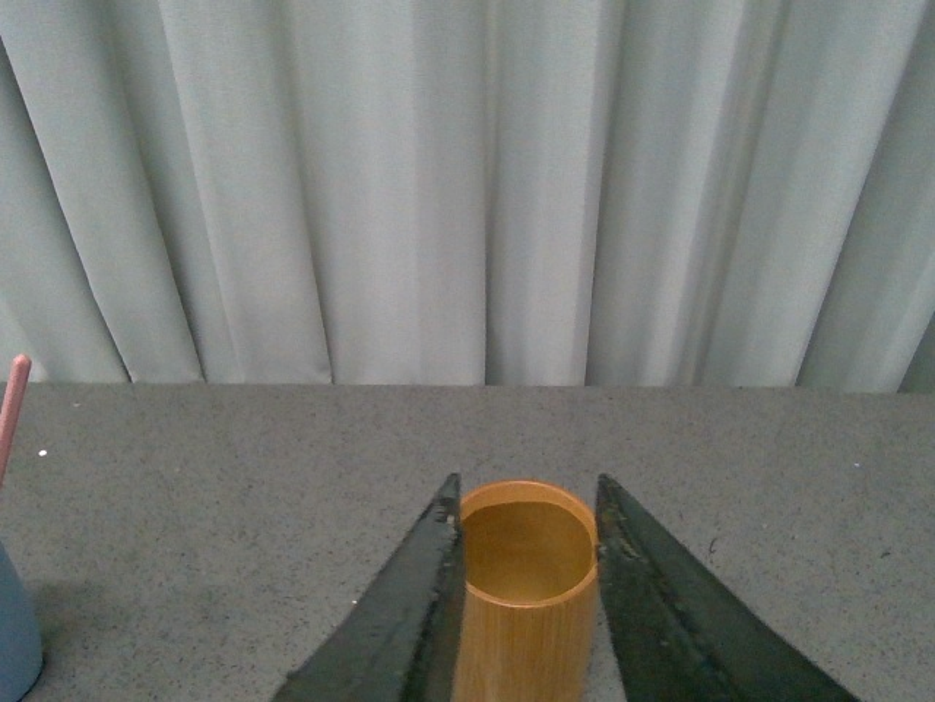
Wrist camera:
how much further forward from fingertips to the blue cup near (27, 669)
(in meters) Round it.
0.13
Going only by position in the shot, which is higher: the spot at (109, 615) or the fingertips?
the fingertips
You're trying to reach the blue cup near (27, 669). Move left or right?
left
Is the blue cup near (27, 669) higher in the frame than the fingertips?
no
